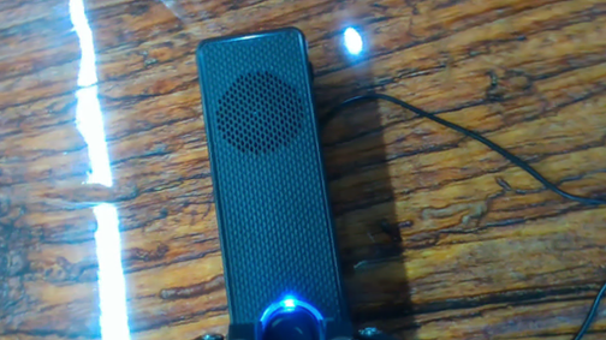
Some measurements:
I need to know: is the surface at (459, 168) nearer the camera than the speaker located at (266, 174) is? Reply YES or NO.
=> NO.
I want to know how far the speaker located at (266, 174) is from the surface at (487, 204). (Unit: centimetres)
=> Around 13.5 centimeters.
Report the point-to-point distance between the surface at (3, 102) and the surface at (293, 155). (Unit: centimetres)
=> Around 21.8 centimeters.
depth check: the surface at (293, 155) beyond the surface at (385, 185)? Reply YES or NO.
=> NO.
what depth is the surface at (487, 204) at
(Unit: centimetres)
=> Around 31.7 centimeters.
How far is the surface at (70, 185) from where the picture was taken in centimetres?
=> Around 35.0 centimeters.
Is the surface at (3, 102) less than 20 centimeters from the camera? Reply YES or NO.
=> NO.
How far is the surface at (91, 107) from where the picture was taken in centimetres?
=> Around 35.4 centimeters.
